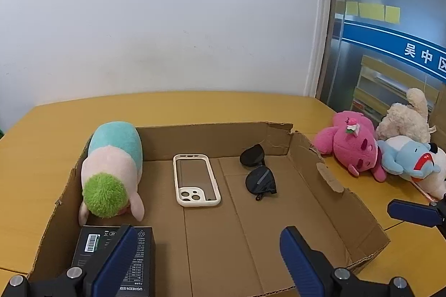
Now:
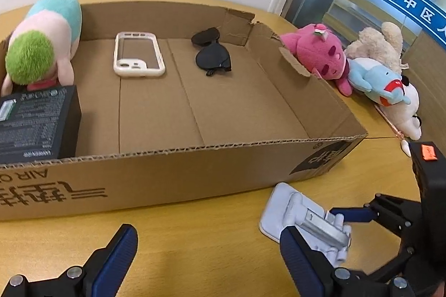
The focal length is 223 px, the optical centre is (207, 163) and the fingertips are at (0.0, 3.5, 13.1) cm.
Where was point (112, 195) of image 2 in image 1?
out of view
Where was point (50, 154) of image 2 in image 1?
[142, 290]
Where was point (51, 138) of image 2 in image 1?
[140, 277]
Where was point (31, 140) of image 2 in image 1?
[123, 277]
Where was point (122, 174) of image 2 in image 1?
out of view
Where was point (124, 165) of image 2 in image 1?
out of view
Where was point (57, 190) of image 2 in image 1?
out of view
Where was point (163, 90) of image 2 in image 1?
[221, 219]
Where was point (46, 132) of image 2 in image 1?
[135, 271]
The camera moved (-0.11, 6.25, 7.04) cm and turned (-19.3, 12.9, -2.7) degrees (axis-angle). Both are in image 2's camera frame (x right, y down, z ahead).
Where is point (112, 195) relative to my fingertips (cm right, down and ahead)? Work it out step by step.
Same point in image 1: out of view, so can't triangulate
Depth ≈ 14.2 cm
Right of the camera ≈ -6.5 cm
Down from the camera ≈ 2.2 cm
From the fingertips = (right, down, depth) − fingertips = (-6.5, 2.2, 14.2) − (0.0, 3.5, 13.1) = (-6.5, -1.3, 1.1) cm
Between the fingers? no
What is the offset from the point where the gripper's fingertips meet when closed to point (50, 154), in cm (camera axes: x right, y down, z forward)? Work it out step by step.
Same point in image 1: (142, 290)
Lens distortion: too large to triangulate
Depth ≈ 13.4 cm
Right of the camera ≈ -11.5 cm
Down from the camera ≈ -0.7 cm
From the fingertips = (right, down, depth) − fingertips = (-11.5, -0.7, 13.4) − (0.0, 3.5, 13.1) = (-11.5, -4.2, 0.3) cm
Between the fingers? no
